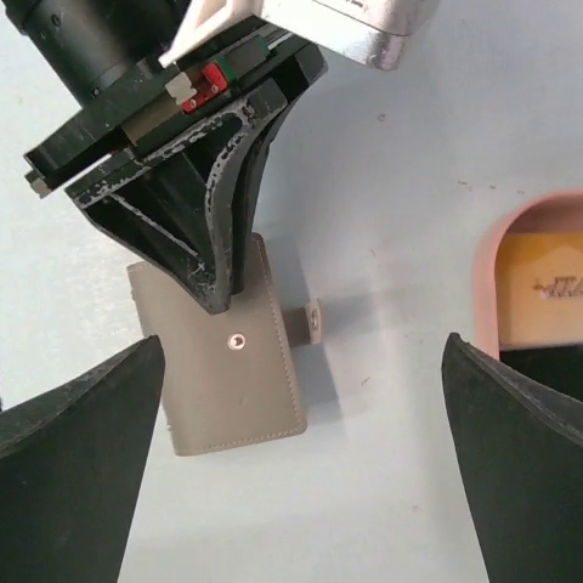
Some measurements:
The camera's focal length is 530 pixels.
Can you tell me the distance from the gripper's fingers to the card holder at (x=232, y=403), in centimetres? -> 12.6 cm.
